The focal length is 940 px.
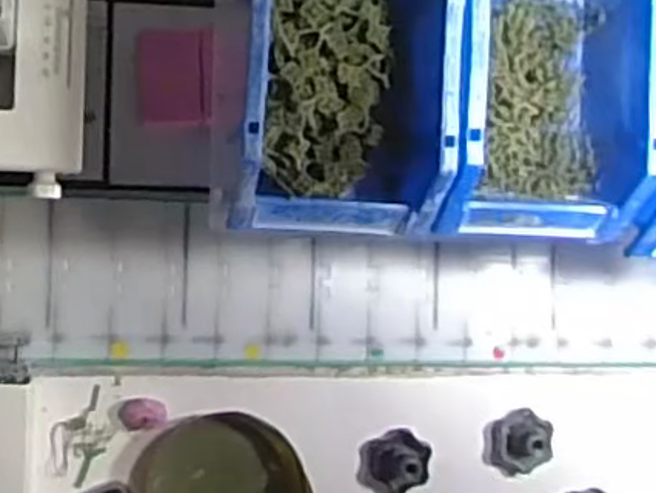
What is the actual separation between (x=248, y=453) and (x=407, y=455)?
11.6 centimetres

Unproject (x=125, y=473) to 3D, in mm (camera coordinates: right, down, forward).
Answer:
(-144, 161, 662)

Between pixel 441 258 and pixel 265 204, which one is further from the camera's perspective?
pixel 441 258

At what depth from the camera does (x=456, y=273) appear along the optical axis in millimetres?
714

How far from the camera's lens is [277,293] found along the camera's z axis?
0.68 m

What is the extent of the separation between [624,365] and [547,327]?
0.07 m

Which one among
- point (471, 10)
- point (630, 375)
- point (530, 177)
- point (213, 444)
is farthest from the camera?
point (630, 375)

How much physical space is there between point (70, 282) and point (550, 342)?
1.183 feet

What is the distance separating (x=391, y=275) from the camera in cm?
70.4

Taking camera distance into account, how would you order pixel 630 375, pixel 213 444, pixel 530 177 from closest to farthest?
pixel 530 177 < pixel 213 444 < pixel 630 375

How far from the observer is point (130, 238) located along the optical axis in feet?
2.13

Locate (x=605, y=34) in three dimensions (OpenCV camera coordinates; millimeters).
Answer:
(171, -132, 593)

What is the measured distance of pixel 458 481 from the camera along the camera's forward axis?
2.377 ft

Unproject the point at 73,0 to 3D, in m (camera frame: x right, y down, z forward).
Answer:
(-0.153, -0.147, 0.542)

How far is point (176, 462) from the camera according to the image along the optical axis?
2.194ft

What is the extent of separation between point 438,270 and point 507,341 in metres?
0.08

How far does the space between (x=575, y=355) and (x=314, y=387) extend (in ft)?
0.66

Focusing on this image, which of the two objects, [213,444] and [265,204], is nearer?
[265,204]

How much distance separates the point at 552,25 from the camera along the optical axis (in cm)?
60.4

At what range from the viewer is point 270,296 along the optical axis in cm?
68.1

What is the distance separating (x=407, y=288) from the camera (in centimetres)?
70.7

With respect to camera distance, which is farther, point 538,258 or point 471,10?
point 538,258
